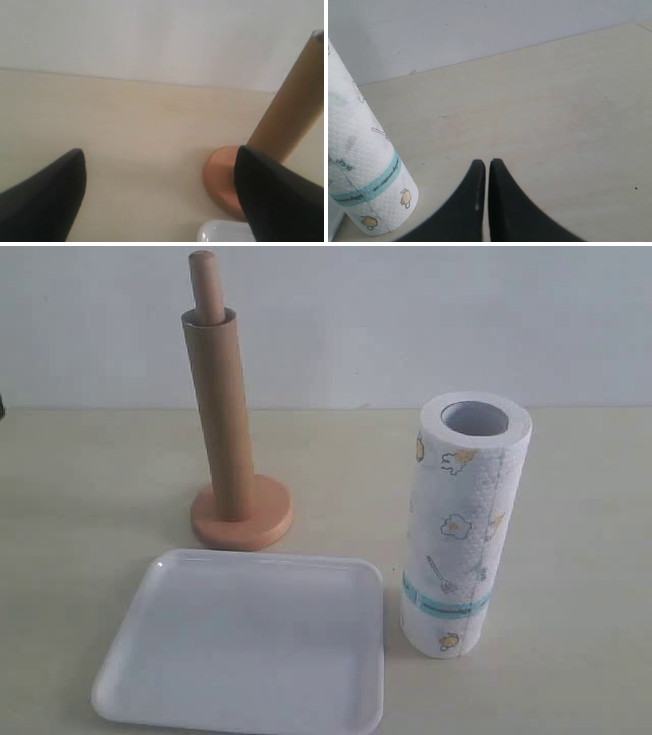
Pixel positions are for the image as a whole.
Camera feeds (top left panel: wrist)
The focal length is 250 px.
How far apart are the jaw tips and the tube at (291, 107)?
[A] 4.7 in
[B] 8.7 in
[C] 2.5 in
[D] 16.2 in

B

